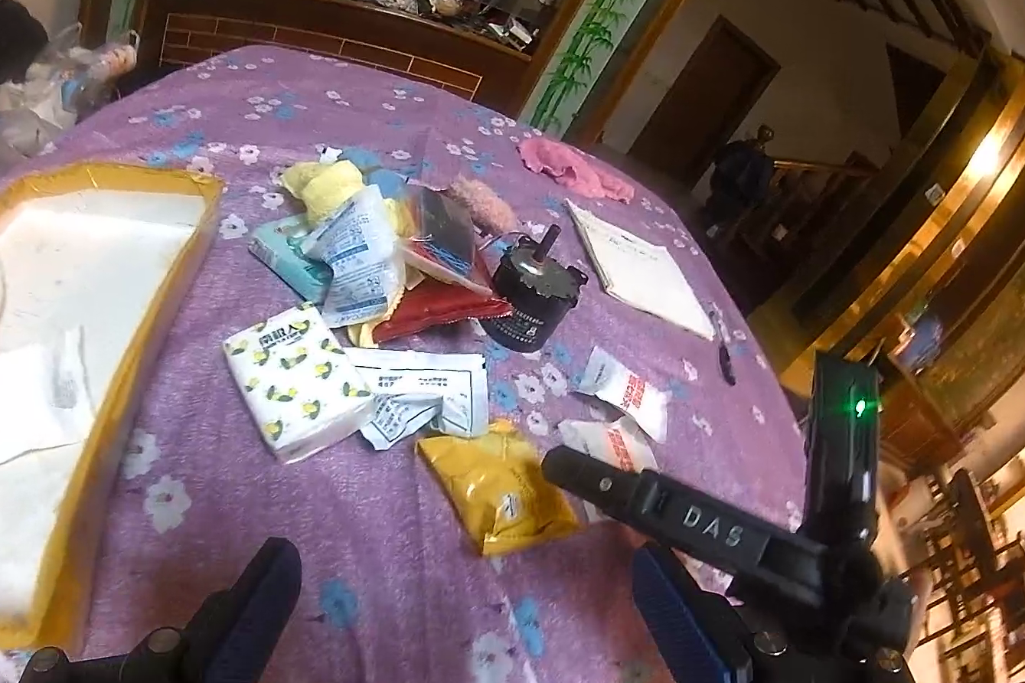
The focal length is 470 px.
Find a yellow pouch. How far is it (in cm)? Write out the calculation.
Position in the image: (495, 489)
Endpoints: (469, 437), (534, 545)
Size in the image = √((534 - 469)² + (545 - 437)²) = 126 px
Actual size ≈ 6.2 cm
Distance from the camera = focal length × actual size / size in the image = 470 × 6.2 / 126 = 23.1 cm
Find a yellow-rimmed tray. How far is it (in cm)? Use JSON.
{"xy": [164, 313], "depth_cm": 19.3}
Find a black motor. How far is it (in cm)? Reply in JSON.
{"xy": [531, 302], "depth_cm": 30.1}
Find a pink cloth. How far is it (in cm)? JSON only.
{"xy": [572, 163], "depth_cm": 62.2}
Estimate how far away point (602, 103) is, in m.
1.163
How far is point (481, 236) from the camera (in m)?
0.327
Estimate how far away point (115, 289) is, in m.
0.219
